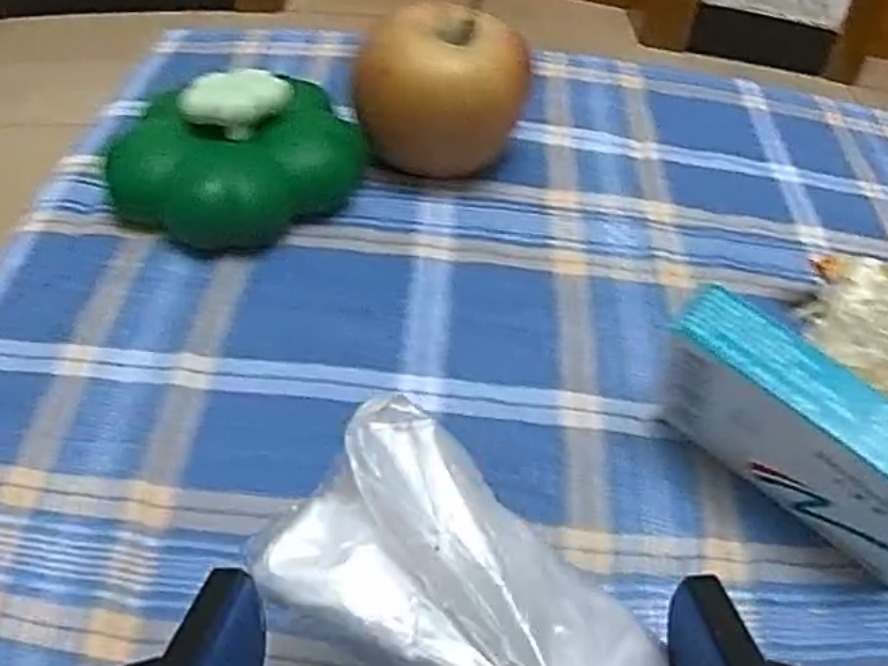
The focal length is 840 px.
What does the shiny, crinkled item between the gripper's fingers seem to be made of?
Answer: Clear or silvery plastic.
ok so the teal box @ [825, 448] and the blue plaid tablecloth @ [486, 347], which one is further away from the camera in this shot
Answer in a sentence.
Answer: The more distant is the blue plaid tablecloth.
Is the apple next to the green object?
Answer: Yes, the apple is right beside the green object.
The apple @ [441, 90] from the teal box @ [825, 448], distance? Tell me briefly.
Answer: Roughly 7.0 inches in a straight line.
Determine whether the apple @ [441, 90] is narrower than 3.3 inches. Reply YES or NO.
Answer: YES
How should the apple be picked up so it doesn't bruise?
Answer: Gently, around its sides.
